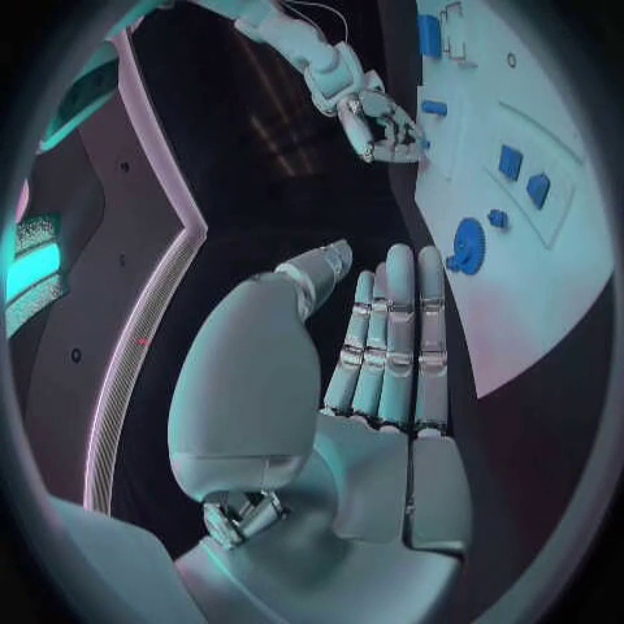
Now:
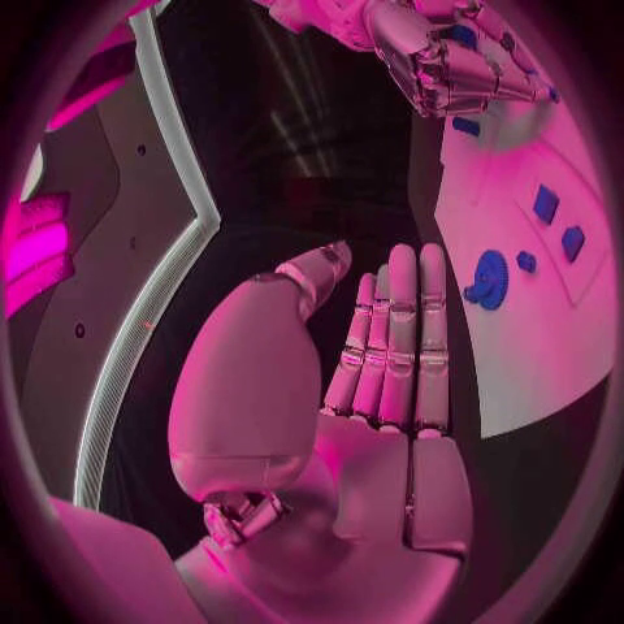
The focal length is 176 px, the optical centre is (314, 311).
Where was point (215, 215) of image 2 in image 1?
[202, 224]
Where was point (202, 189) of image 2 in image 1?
[187, 199]
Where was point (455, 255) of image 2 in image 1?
[436, 231]
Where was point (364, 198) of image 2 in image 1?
[348, 191]
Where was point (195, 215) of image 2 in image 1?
[182, 226]
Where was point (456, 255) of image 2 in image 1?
[437, 231]
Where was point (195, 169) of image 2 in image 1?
[179, 181]
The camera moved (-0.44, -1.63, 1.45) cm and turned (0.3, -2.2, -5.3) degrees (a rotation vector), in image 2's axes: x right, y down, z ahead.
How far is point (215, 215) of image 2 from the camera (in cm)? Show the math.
In image 1: (202, 224)
Lens distortion: too large to triangulate
Estimated depth ≈ 163.8 cm
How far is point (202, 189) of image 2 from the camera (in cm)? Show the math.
In image 1: (187, 199)
Lens distortion: too large to triangulate
Estimated depth ≈ 152.9 cm
